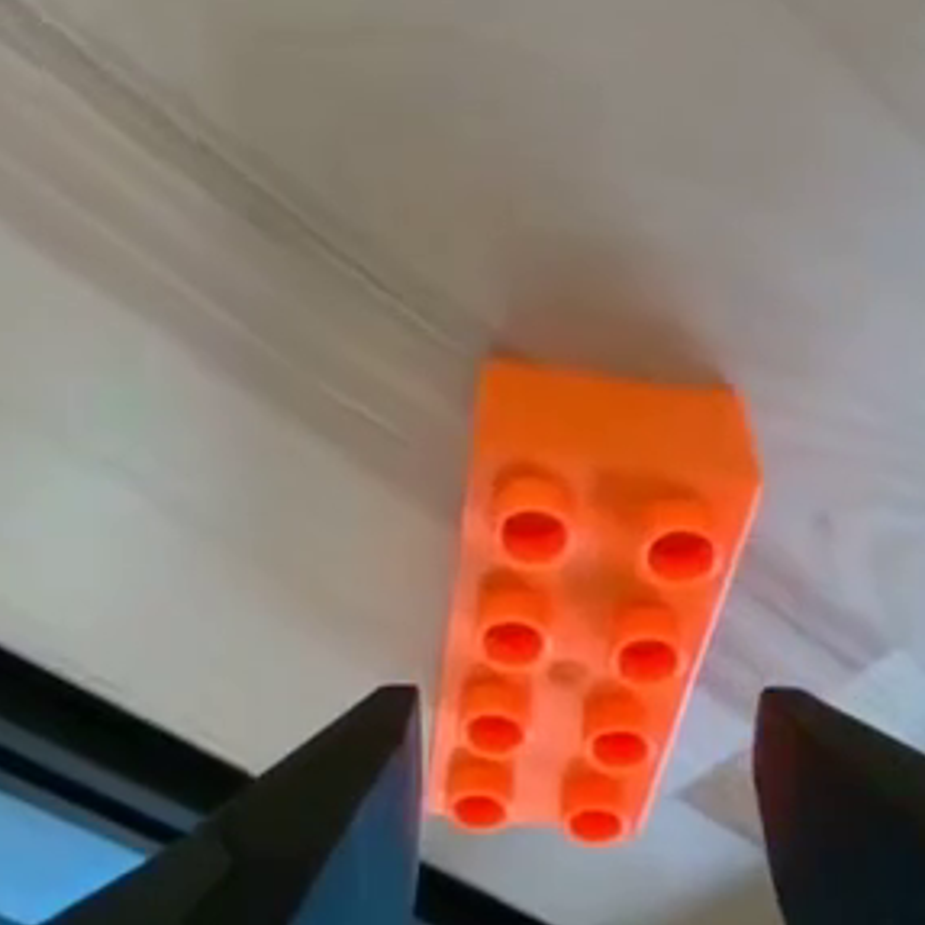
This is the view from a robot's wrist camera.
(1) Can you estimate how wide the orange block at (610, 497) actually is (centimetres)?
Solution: 3.3
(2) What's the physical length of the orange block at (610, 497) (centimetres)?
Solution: 6.4
